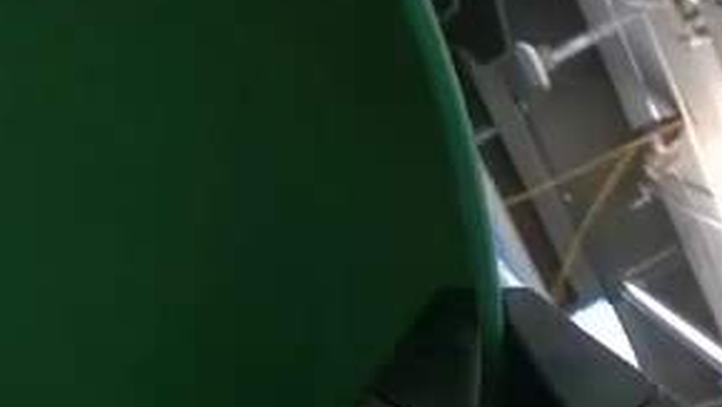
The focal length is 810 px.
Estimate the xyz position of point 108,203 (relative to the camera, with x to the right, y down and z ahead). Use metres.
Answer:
(-0.041, 0.000, 0.138)

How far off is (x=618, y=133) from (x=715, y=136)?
50.6cm

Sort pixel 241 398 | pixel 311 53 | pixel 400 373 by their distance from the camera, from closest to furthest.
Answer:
1. pixel 400 373
2. pixel 311 53
3. pixel 241 398

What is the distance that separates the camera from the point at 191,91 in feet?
0.42

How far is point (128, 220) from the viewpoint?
138 mm

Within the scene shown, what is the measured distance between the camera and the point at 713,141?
159.92 inches

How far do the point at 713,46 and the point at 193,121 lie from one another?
4.22 metres

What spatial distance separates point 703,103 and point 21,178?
4294 millimetres

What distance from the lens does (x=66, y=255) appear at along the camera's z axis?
14.2 cm

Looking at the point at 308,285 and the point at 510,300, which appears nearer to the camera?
the point at 510,300

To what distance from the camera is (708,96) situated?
396.5 centimetres

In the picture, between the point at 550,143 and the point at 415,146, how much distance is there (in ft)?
14.04

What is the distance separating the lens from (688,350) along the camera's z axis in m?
4.52

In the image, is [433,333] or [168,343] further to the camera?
[168,343]

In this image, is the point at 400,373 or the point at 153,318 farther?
the point at 153,318

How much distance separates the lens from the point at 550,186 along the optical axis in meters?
4.30

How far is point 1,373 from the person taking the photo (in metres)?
0.15

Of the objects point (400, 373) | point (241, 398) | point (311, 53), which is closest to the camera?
point (400, 373)

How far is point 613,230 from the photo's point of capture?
14.491ft

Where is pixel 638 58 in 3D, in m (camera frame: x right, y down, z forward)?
(1.484, -0.773, 4.204)

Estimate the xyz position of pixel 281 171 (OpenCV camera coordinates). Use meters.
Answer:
(-0.012, -0.005, 0.126)

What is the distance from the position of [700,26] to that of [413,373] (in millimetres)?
4248

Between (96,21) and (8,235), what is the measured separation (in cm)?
4.1
